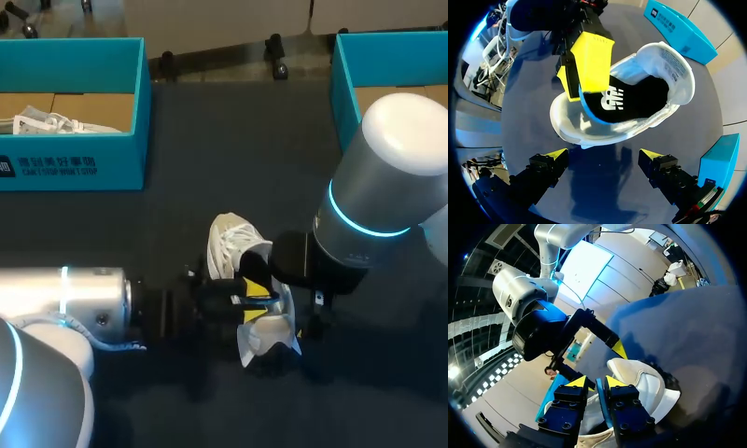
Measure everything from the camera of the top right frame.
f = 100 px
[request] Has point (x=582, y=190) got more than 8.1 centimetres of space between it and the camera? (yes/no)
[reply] Yes.
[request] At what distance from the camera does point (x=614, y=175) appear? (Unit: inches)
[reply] 7.1 inches.
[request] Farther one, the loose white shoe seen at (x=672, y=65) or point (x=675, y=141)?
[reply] Point (x=675, y=141).
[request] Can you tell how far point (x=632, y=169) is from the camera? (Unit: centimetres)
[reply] 18.3 centimetres.
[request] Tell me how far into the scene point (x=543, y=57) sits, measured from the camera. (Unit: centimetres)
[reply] 22.2 centimetres.
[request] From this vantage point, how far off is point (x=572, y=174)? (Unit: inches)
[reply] 6.9 inches.
